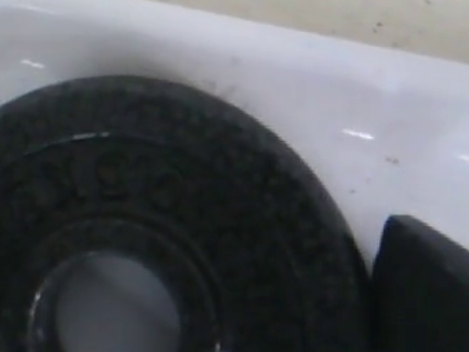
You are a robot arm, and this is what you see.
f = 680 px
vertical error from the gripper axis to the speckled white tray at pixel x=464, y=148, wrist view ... 2 centimeters up
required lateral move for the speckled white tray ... right
